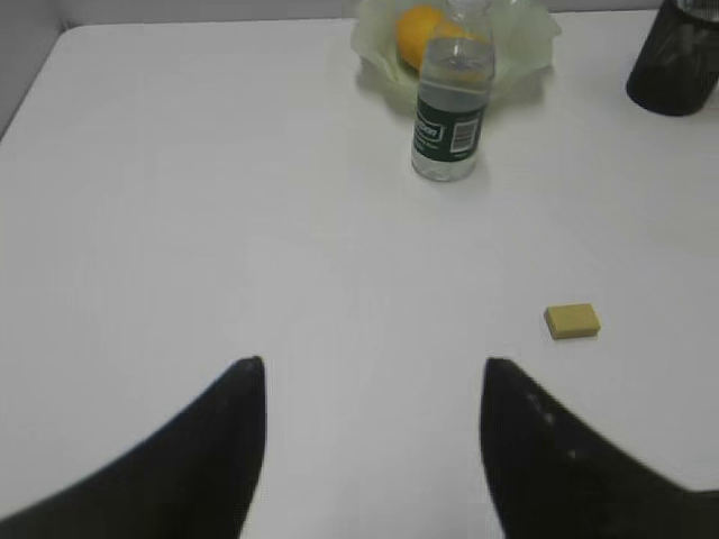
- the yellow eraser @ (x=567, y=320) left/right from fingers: Right: 141 mm
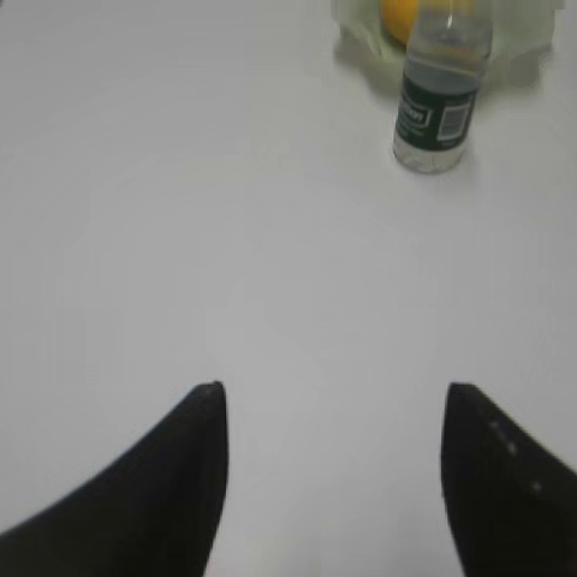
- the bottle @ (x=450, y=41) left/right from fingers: Right: 81 mm
